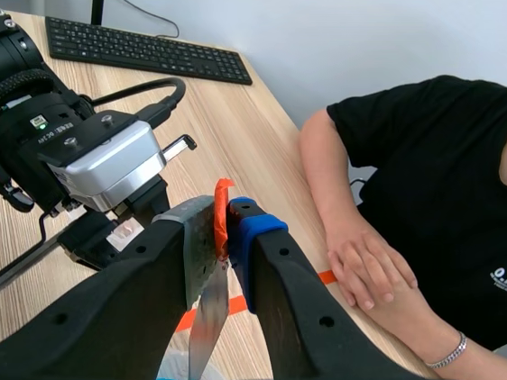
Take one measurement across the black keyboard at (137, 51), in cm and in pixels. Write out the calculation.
Actual span ≈ 40.6 cm
Edge pixels: (48, 37), (246, 70)
Span in the image = sqrt((246 - 48)^2 + (70 - 37)^2) = 201 px
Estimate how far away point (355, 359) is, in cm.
5.9
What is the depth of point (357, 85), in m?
0.86
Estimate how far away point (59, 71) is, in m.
0.59
